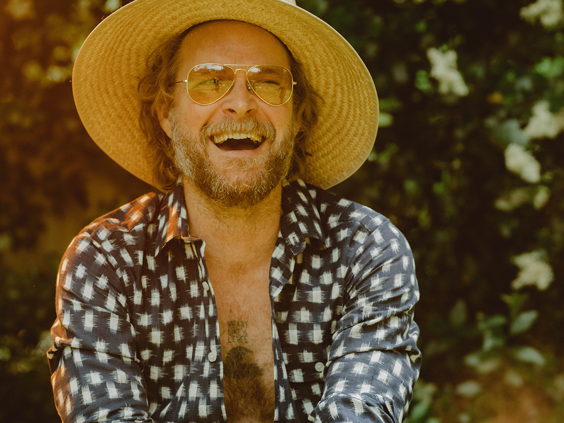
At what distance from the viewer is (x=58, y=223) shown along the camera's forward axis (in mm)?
3530

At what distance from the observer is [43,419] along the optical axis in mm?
3123

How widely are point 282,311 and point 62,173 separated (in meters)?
2.06

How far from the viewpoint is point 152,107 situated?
6.93 feet

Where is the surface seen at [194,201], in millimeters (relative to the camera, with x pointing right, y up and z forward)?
(-277, 32, 2002)

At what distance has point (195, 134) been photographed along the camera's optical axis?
6.18 ft

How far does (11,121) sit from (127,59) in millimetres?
1431

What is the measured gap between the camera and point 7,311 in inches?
130

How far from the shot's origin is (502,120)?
9.07 ft

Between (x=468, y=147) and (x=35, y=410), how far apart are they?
246 cm

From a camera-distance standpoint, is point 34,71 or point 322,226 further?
point 34,71

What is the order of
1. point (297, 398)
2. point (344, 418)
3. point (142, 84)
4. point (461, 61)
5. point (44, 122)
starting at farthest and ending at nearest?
point (44, 122) > point (461, 61) > point (142, 84) > point (297, 398) > point (344, 418)

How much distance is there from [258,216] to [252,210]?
0.10 feet

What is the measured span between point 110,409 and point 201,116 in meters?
0.85

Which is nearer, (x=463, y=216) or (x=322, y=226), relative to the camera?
(x=322, y=226)

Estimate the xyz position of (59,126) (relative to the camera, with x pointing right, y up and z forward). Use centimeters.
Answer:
(-115, 44, 330)

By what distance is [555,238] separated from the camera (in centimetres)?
294

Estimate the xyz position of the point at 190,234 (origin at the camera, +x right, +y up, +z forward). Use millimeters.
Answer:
(-284, -71, 1959)

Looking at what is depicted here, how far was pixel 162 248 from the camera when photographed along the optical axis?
1.83 meters

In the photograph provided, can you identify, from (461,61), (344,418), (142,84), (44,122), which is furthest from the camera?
(44,122)

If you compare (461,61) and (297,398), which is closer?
(297,398)

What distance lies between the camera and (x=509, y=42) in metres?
2.83

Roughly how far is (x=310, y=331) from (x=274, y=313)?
0.12m
